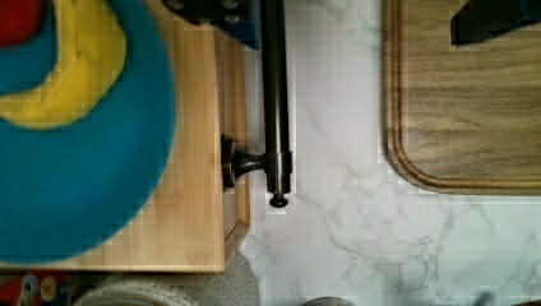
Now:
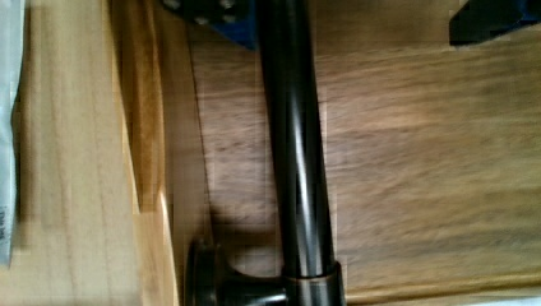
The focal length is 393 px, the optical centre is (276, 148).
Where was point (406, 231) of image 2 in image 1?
out of view
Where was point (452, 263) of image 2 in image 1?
out of view
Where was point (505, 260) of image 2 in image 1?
out of view
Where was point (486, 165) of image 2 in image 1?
out of view
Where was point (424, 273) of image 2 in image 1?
out of view
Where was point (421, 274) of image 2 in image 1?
out of view
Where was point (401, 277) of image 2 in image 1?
out of view
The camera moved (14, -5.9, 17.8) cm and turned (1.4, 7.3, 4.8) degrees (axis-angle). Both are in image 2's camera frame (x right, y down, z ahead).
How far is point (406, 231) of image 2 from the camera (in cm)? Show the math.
In image 1: out of view, so can't triangulate
Depth by eye ≈ 23.2 cm
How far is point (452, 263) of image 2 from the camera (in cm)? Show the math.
In image 1: out of view, so can't triangulate
Depth by eye ≈ 23.4 cm
